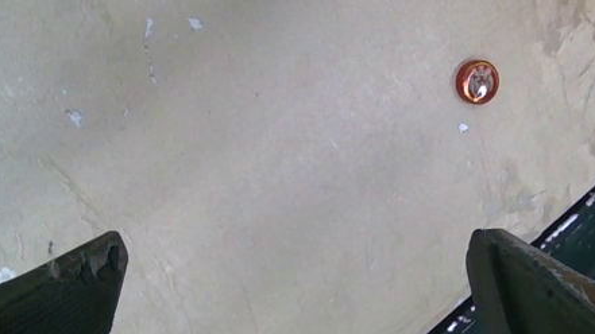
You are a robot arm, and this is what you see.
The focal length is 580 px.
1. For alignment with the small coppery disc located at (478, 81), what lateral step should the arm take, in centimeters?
Probably 8.9 centimeters to the right.
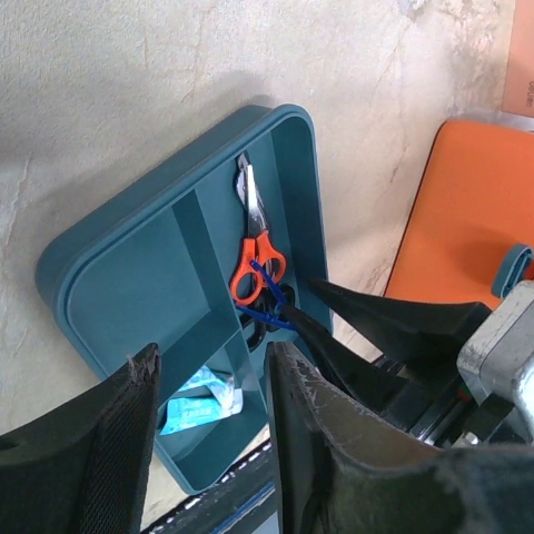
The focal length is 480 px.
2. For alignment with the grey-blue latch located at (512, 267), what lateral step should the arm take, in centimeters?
Probably 21.5 centimeters to the right.
